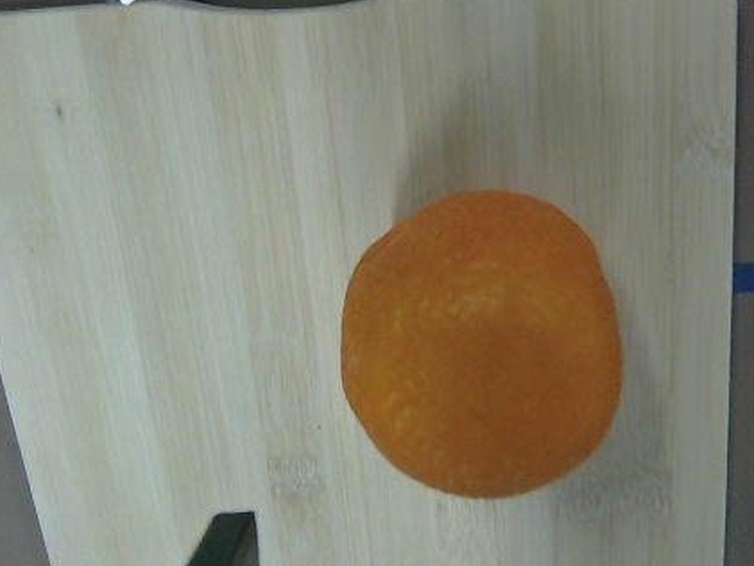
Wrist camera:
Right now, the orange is 40 mm from the gripper tips.
